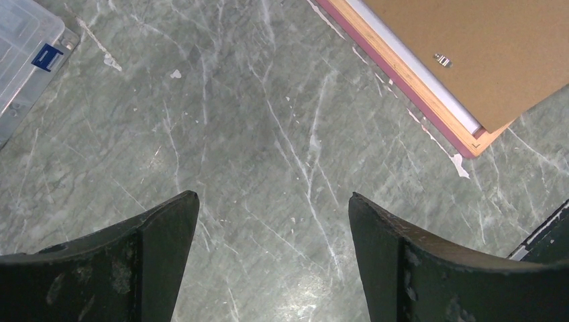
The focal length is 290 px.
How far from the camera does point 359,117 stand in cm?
34.9

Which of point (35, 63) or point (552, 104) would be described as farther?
point (552, 104)

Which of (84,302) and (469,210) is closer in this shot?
(84,302)

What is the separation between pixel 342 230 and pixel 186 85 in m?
0.253

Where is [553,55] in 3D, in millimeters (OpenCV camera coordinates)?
(247, -99, 263)

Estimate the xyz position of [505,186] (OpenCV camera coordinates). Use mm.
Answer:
(273, 29, 352)

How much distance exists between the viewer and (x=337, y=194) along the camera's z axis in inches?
13.61

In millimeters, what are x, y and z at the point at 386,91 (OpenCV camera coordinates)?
(125, -87, 351)

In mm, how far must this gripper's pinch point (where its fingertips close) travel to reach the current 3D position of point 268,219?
200

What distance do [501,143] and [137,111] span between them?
0.444 metres

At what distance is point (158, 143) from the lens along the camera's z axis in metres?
0.341

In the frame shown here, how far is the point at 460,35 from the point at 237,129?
26.1 centimetres

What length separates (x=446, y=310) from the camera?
0.062 meters

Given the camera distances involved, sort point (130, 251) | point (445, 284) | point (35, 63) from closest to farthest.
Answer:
1. point (445, 284)
2. point (130, 251)
3. point (35, 63)

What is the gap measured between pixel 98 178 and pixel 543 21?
1.568 ft

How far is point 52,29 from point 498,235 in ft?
1.844

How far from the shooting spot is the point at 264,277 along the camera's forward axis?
34.1 cm

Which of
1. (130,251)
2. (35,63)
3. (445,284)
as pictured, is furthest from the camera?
(35,63)

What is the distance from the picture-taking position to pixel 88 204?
33.7 cm

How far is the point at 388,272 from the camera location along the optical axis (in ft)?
0.303

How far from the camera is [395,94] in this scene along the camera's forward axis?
35.2 cm

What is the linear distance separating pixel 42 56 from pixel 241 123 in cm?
21.8

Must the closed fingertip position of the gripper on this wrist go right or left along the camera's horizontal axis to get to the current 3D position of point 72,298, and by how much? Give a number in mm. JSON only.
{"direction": "left", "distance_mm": 40}

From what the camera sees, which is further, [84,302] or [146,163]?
[146,163]

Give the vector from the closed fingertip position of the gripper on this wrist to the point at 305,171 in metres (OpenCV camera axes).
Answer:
(0.032, -0.007, 0.196)

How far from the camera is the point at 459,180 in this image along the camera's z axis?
35.1 centimetres

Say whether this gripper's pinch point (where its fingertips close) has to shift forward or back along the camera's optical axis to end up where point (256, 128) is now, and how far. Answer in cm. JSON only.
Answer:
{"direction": "forward", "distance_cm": 19.6}
